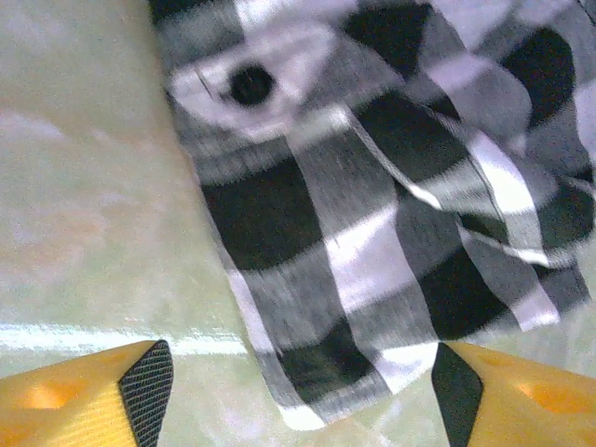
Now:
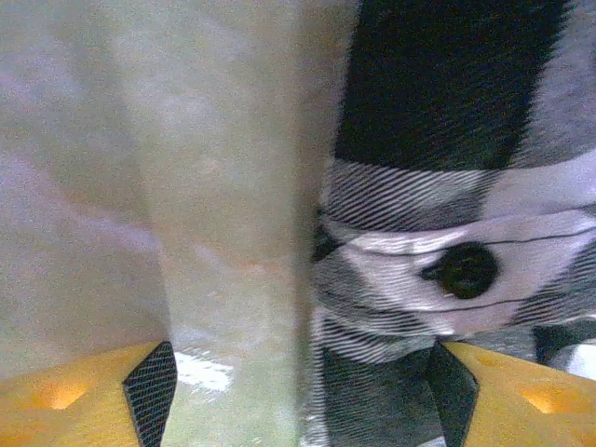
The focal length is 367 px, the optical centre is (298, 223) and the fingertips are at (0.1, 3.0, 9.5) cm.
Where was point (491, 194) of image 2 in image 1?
[242, 16]
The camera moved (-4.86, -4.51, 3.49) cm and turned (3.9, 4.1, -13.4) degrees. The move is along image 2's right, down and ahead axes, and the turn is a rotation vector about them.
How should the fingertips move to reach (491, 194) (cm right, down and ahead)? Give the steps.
In image 1: (242, 16)
Lens distortion: small
Without the rotation = (242, 16) rotated by (-3.9, -4.1, 13.4) degrees = (263, 36)
Shift in x = 263 - 491 = -228 px
Pixels from centre = 263 - 298 = -35 px
Depth = (focal length · move right - pixels from centre · move ahead) / shift = (367 · (-4.86) - (-35) · 3.49) / (-228) = (-1783.62 - (-122.15)) / (-228) = -1661.47 / (-228) = 7.3 cm
Right of the camera = (x - centre x) · depth / focal length = (491 - 298) · 7.3 / 367 = 3.8 cm
Down from the camera = (y - centre y) · depth / focal length = (194 - 223) · 7.3 / 367 = -0.6 cm
From the fingertips = (right, down, depth) - fingertips = (3.8, -0.6, 7.3) - (0.1, 3.0, 9.5) = (3.7, -3.6, -2.2) cm
Would closing now pinch that exact spot? no
